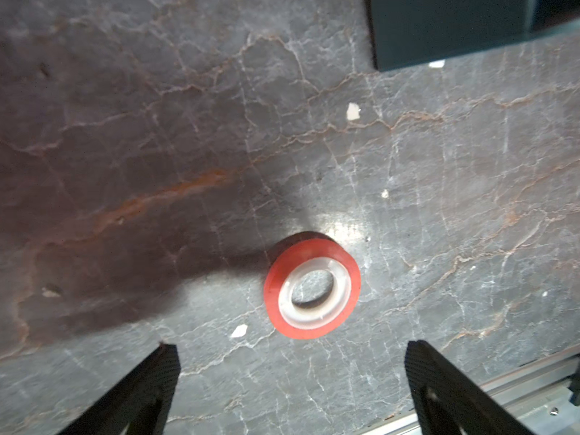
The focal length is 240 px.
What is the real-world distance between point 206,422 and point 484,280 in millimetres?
203

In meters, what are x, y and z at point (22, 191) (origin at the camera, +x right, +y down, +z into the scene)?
(-0.093, -0.008, 0.086)

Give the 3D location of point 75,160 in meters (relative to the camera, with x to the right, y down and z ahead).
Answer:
(-0.076, -0.019, 0.087)

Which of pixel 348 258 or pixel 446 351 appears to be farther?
pixel 446 351

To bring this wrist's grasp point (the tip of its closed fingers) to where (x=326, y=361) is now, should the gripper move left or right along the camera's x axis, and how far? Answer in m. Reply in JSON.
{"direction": "right", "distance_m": 0.022}

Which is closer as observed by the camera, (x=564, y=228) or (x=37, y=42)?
(x=37, y=42)

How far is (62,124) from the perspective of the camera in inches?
3.28

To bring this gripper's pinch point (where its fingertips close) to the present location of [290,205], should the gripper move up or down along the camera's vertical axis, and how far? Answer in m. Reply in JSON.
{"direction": "up", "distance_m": 0.055}

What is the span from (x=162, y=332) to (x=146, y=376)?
0.142 ft

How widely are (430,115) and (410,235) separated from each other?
0.201 feet

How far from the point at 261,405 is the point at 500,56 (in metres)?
0.224

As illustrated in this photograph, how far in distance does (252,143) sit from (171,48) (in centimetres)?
4.0

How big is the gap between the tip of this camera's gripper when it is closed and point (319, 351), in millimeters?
62

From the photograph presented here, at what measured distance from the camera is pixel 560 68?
0.137 m

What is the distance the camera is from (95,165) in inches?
3.52

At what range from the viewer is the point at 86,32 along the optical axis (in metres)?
0.078

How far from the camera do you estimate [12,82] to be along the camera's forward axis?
3.02 inches

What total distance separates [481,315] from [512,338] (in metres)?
0.059

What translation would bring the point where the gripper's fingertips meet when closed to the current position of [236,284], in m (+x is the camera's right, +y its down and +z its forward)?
(-0.027, -0.019, 0.025)

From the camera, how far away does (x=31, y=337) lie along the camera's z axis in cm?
10.1

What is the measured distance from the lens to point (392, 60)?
9.5 centimetres

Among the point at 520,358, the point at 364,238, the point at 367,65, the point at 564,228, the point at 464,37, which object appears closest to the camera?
the point at 464,37

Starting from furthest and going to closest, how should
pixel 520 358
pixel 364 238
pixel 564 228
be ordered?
pixel 520 358 → pixel 564 228 → pixel 364 238

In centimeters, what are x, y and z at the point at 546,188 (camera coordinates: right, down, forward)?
(17.6, -1.9, 16.4)

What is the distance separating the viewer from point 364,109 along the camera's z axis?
0.365ft

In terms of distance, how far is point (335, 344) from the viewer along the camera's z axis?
151 mm

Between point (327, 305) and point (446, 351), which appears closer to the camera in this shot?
point (327, 305)
